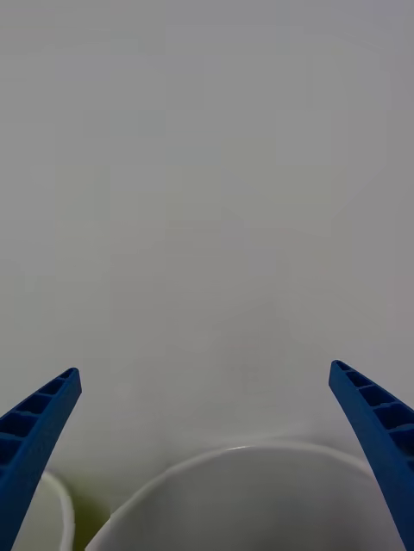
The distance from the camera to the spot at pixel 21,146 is 24.0 centimeters.
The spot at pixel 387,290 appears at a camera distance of 21.6 centimeters.
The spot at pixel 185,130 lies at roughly 22.4 centimeters from the camera.
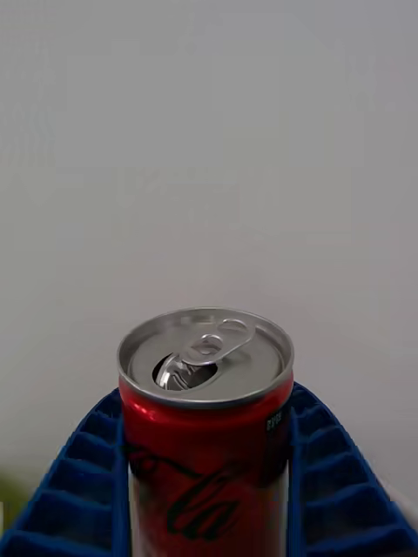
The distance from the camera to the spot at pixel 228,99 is 21.4 centimeters.
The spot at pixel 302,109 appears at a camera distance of 20.9 centimeters.
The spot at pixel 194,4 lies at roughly 20.7 centimeters from the camera.
